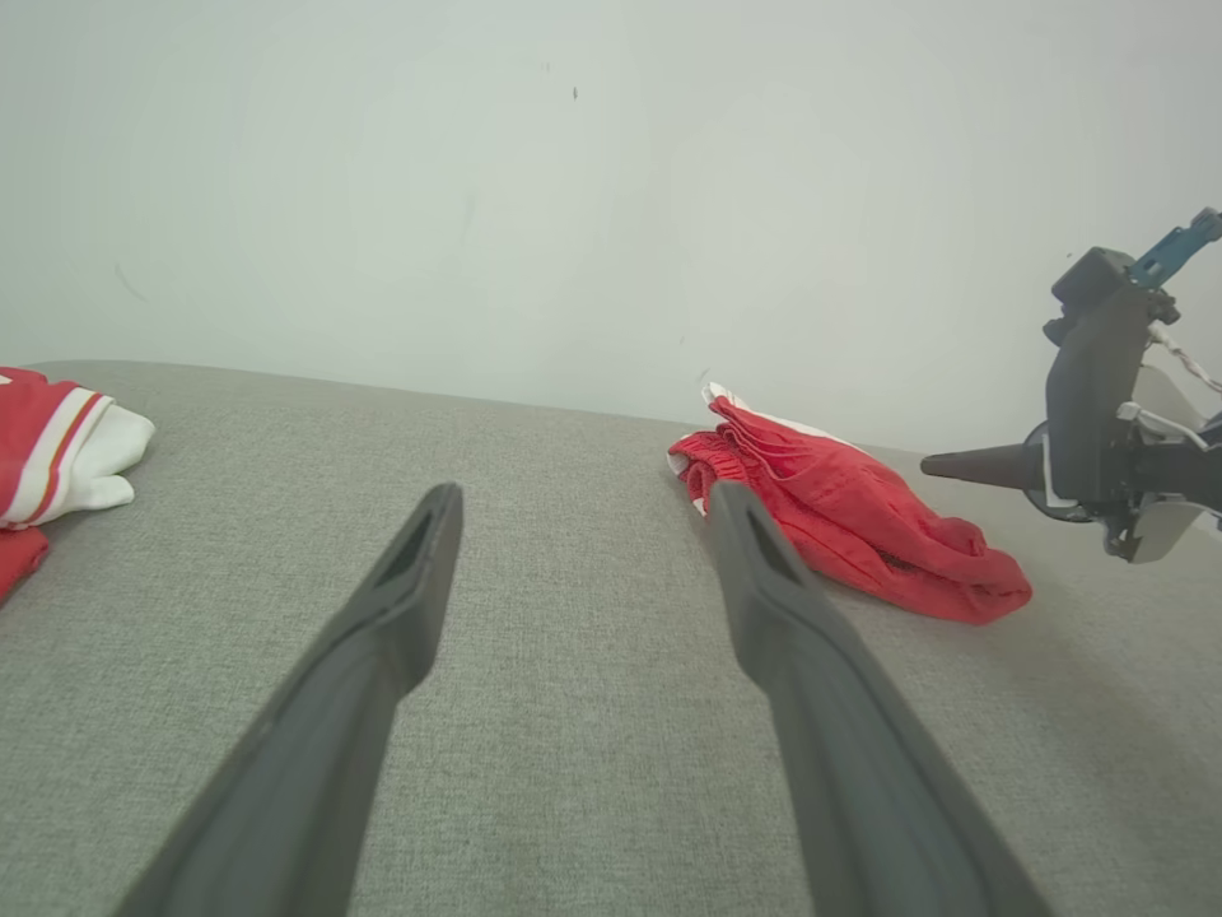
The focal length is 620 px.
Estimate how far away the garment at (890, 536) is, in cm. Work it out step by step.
Physical size ~ 20.3 cm
Opposite edges: (691, 435), (1024, 604)
Apparent size = sqrt((1024 - 691)**2 + (604 - 435)**2) = 373 px
Distance from the camera = focal length * physical size / apparent size = 620 * 20.3 / 373 = 33.7 cm
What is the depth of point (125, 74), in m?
0.518
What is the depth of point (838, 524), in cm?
33.3
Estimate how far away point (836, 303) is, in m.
0.683
